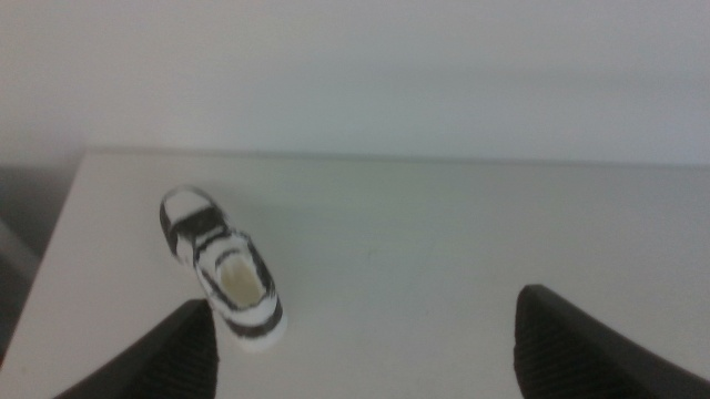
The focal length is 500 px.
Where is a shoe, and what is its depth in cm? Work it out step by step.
Pixel: (213, 248)
Edge pixels: (201, 282), (252, 245)
Size in the image = √((252 − 201)² + (282 − 245)²) = 63 px
Real size ≈ 4.7 cm
Distance = focal length × real size ÷ size in the image = 500 × 4.7 ÷ 63 = 37.3 cm
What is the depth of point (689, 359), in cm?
45.5
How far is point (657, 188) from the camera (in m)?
0.590
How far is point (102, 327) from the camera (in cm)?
42.5
